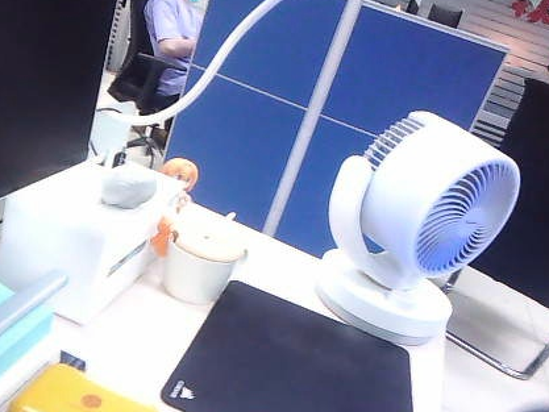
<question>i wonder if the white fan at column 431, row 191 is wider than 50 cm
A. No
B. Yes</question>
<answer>A</answer>
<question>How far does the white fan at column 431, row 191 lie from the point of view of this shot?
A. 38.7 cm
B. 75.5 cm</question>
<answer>B</answer>
